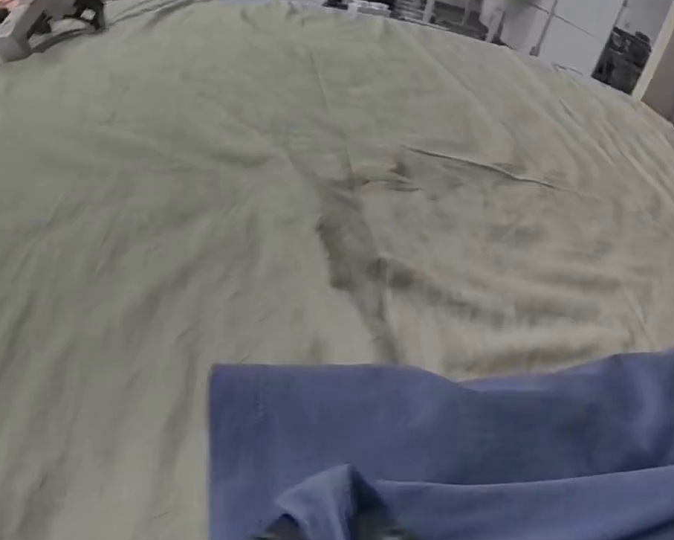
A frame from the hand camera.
Looking at this photo, would you say the point at (615, 371) is nearer to the camera than the point at (399, 216)?
Answer:
yes
distance from camera to the point at (349, 207) (centimeters)? Digits only.
Answer:
27.6
Tell me how far it is between the point at (390, 292) and the point at (595, 50). (in centimeters) Digits only.
Answer:
310.8
Between the point at (390, 292) and the point at (41, 389), what's closest to the camera?
Answer:
point at (41, 389)
